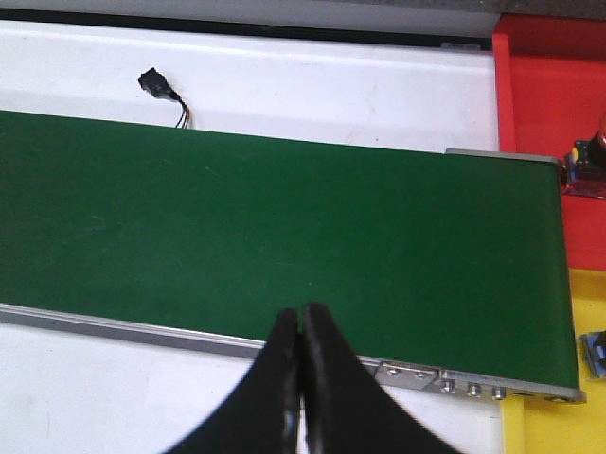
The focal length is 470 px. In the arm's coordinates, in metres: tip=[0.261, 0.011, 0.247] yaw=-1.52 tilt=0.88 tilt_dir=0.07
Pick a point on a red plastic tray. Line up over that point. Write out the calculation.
Red plastic tray: at (550, 59)
Going straight down, the gripper lands at: (321, 423)
Offset right in the picture ≈ 0.231 m
Offset up in the picture ≈ 0.323 m
Picture right, in the arm's axes = (cos(yaw), sin(yaw)) = (cos(-1.52), sin(-1.52)) = (0.051, -0.999)
Picture up, in the arm's axes = (-sin(yaw), cos(yaw)) = (0.999, 0.051)
Move = offset right × picture right + offset up × picture up = 0.231 × (0.051, -0.999) + 0.323 × (0.999, 0.051) = (0.334, -0.214) m
Target = tip + move = (0.261, 0.011) + (0.334, -0.214) = (0.595, -0.203) m
Length of the move = √(0.334² + (-0.214)²) = 0.397 m
Lined up before the move (within 0.02 m)? 0.397 ≥ 0.02, so no
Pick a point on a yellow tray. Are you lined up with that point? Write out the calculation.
Yellow tray: at (537, 427)
Going straight down, the gripper lands at: (321, 423)
Offset right in the picture ≈ 0.142 m
Offset up in the picture ≈ 0.002 m
Picture right, in the arm's axes = (cos(yaw), sin(yaw)) = (cos(-1.52), sin(-1.52)) = (0.051, -0.999)
Picture up, in the arm's axes = (-sin(yaw), cos(yaw)) = (0.999, 0.051)
Move = offset right × picture right + offset up × picture up = 0.142 × (0.051, -0.999) + 0.002 × (0.999, 0.051) = (0.009, -0.142) m
Target = tip + move = (0.261, 0.011) + (0.009, -0.142) = (0.270, -0.131) m
Length of the move = √(0.009² + (-0.142)²) = 0.142 m
Lined up (within 0.02 m)? 0.142 ≥ 0.02, so no
